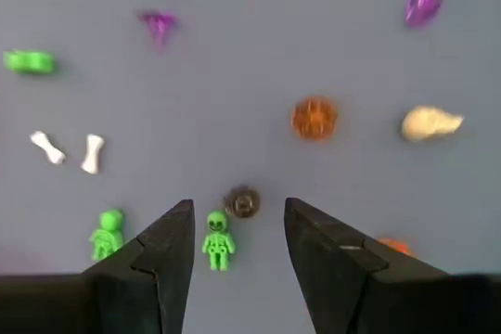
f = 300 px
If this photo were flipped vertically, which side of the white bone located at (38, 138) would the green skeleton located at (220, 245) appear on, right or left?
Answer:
right
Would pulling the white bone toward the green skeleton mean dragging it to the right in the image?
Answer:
yes
